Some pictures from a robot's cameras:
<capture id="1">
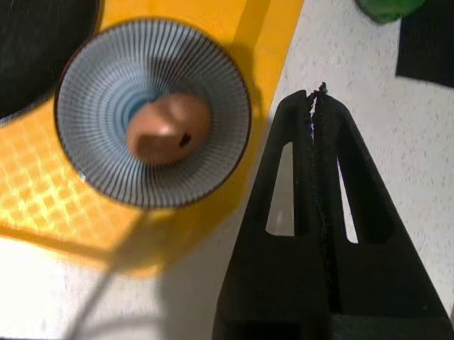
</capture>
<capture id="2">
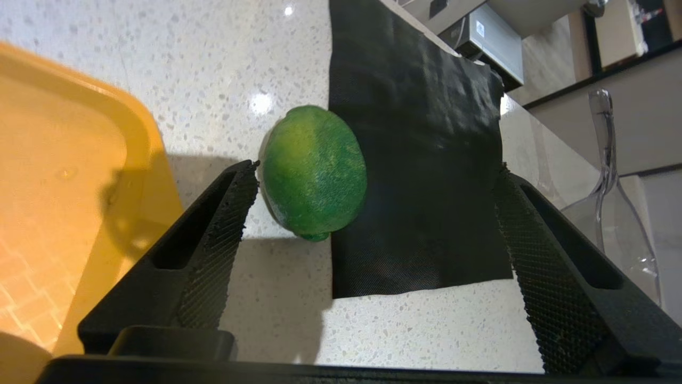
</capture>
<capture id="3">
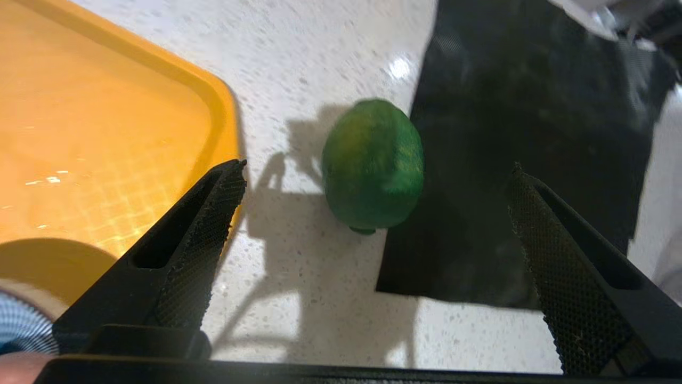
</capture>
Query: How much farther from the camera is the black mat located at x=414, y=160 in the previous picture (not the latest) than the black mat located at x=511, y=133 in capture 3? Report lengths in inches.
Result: 1.9 inches.
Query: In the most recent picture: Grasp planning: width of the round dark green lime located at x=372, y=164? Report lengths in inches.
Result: Approximately 2.5 inches.
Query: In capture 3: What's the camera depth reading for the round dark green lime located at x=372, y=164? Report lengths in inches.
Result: Approximately 7.6 inches.
